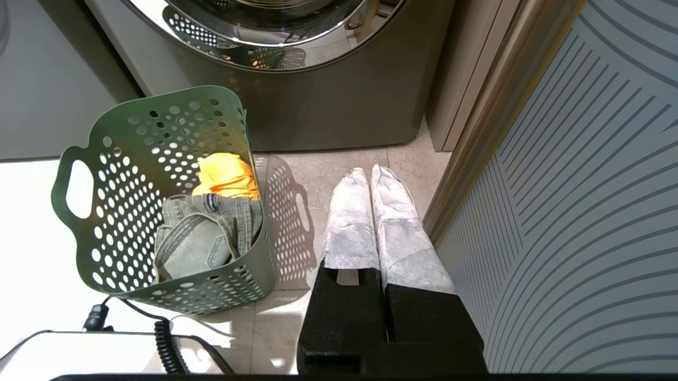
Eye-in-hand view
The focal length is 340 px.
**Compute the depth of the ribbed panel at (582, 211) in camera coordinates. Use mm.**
The depth is 270 millimetres.

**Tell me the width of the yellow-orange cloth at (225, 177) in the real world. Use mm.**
About 127 millimetres across.

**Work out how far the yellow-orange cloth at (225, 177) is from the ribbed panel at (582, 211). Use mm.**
They're about 669 millimetres apart.

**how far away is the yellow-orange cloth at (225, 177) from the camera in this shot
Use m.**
0.762 metres from the camera.

